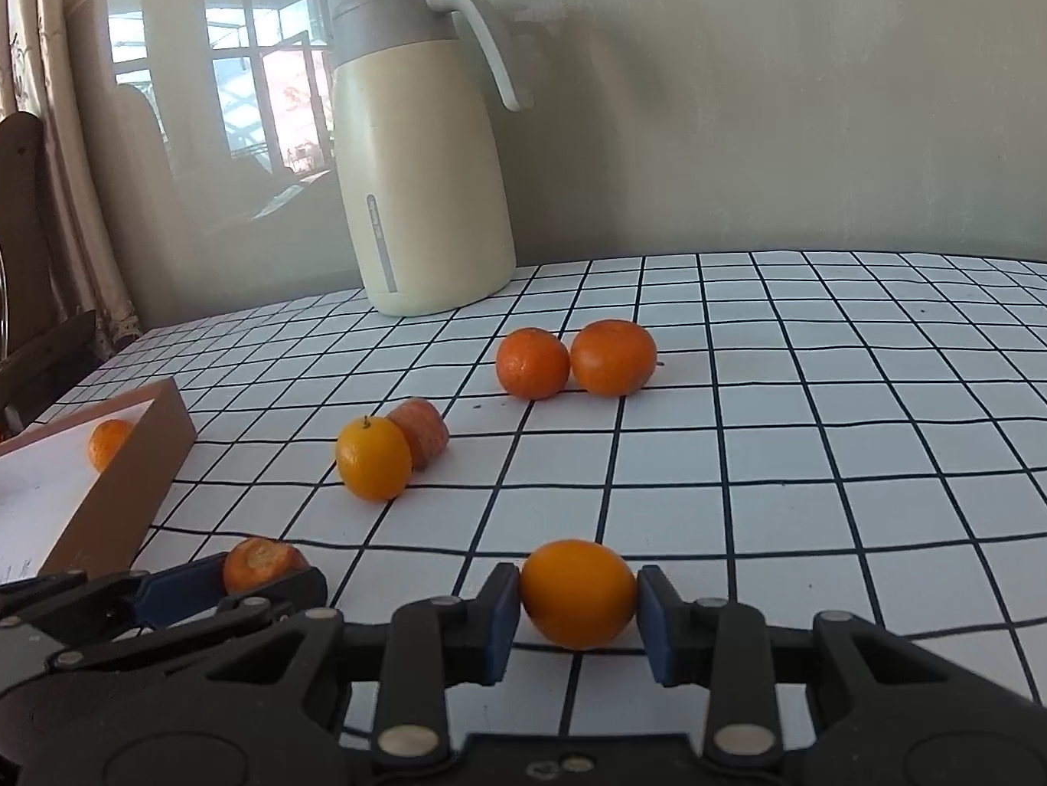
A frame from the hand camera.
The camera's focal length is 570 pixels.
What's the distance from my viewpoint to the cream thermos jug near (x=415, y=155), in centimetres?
37.4 cm
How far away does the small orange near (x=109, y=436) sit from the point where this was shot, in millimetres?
279 mm
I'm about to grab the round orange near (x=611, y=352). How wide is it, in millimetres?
43 mm
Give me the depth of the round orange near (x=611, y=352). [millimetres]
275 mm
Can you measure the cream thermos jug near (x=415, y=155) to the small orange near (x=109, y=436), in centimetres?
29.3 cm
